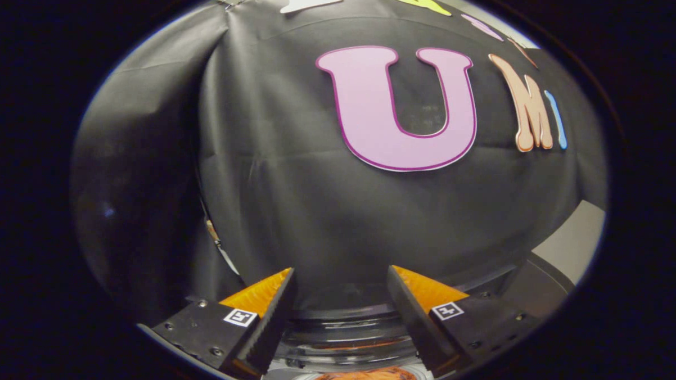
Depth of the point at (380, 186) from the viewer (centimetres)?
About 34.5 centimetres.
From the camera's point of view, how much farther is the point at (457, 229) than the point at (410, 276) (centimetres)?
About 22.6 centimetres.
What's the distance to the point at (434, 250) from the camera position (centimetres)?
About 35.3 centimetres.
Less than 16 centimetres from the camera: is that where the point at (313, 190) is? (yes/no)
No.
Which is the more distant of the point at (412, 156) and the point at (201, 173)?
The point at (412, 156).
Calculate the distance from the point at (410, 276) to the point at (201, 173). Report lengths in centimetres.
About 32.6 centimetres.
